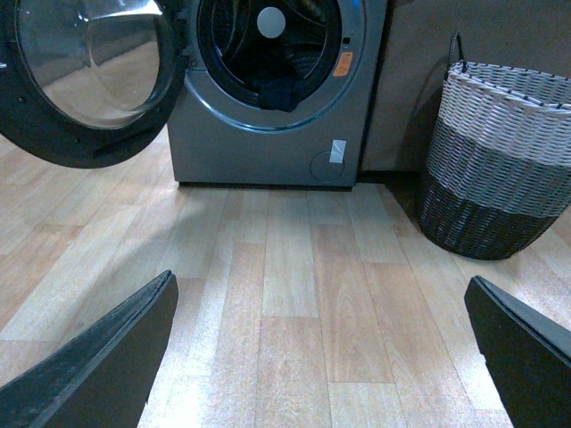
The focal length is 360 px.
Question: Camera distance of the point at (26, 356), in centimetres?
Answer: Around 66.9 centimetres.

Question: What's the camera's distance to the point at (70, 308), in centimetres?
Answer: Around 77.1 centimetres.

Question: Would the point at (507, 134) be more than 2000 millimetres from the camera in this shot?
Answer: Nope.

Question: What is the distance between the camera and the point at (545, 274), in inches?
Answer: Around 37.4 inches.

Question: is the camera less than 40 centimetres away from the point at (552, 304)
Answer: Nope.

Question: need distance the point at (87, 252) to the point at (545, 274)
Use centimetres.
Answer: Around 121.8 centimetres.

